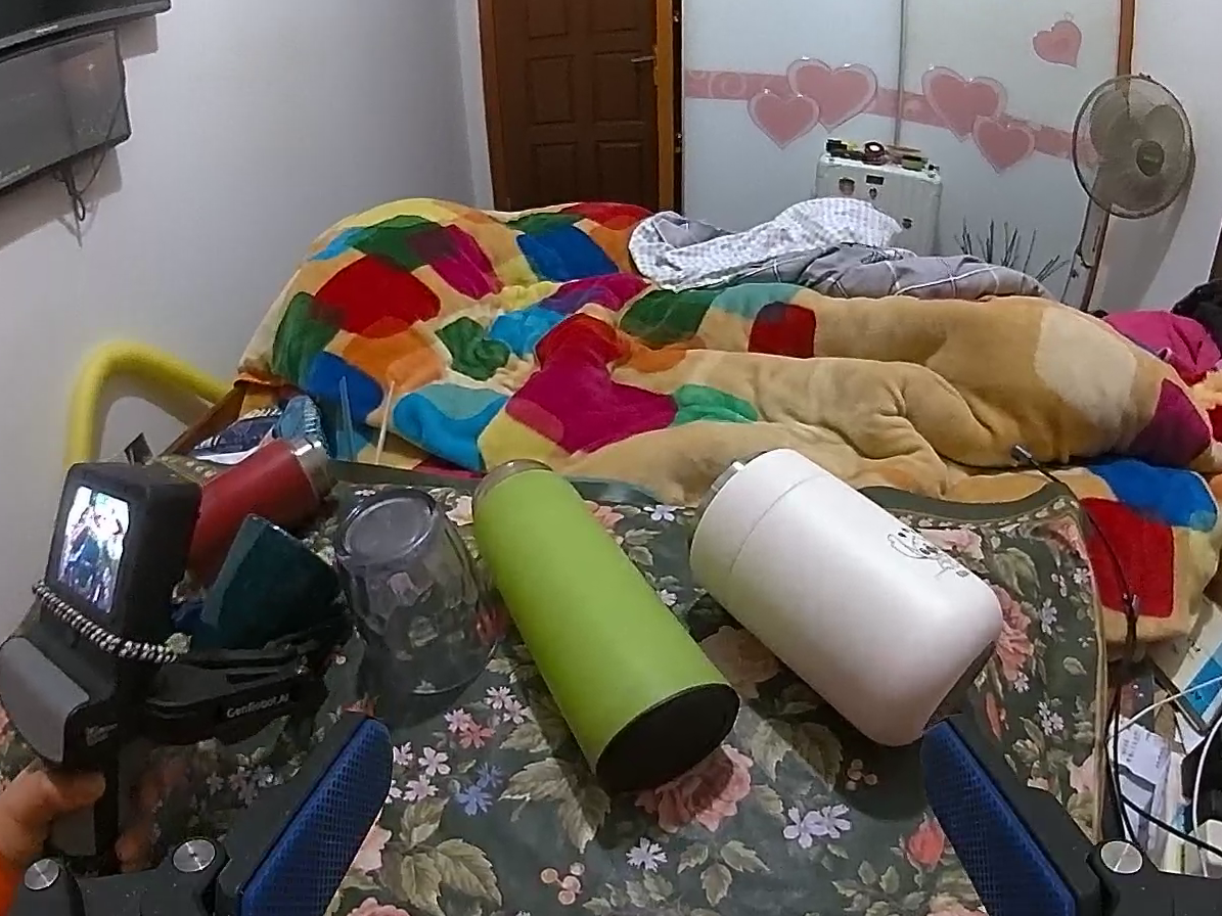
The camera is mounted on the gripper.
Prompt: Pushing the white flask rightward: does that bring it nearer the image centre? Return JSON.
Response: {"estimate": "no"}

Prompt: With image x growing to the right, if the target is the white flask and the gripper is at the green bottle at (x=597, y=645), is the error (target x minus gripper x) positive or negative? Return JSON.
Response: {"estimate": "positive"}

